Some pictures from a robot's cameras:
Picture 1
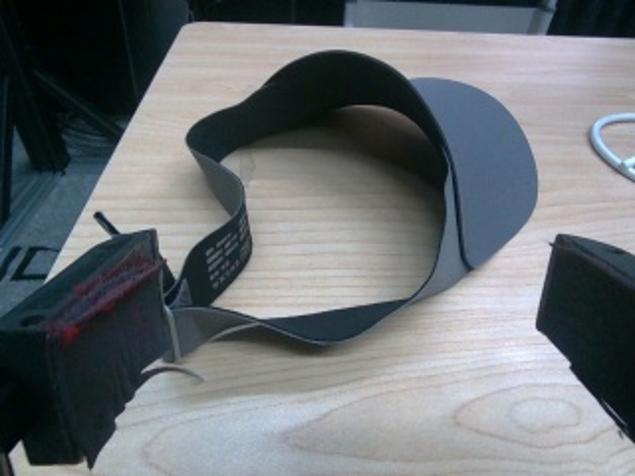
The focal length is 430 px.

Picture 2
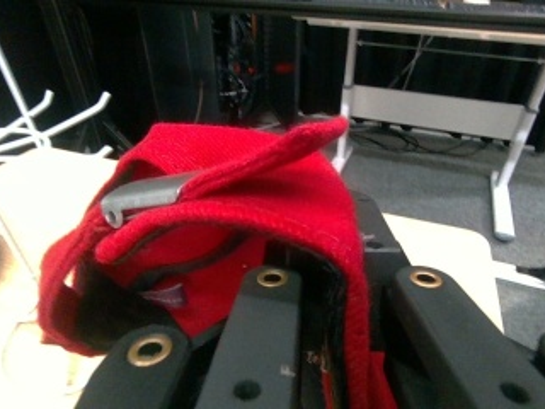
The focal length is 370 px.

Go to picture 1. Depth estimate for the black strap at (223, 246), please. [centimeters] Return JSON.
{"answer_cm": 16.8}
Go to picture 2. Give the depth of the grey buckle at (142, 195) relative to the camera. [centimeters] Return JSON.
{"answer_cm": 8.6}
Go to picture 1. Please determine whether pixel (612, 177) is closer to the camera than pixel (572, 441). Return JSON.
{"answer": false}
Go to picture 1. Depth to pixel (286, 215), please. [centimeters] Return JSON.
{"answer_cm": 22.2}
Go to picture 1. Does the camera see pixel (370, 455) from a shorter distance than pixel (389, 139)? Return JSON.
{"answer": true}
